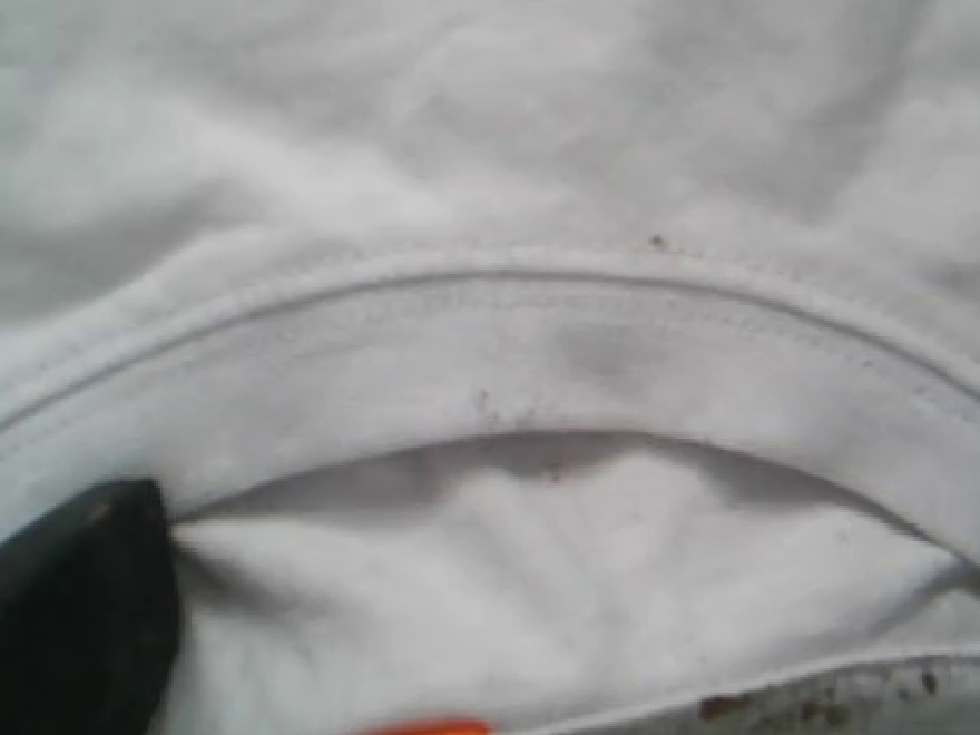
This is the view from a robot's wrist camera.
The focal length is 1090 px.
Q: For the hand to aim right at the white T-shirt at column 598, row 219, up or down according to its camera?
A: Up, in the image.
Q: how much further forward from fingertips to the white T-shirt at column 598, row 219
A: Roughly 2.4 cm ahead of the tips.
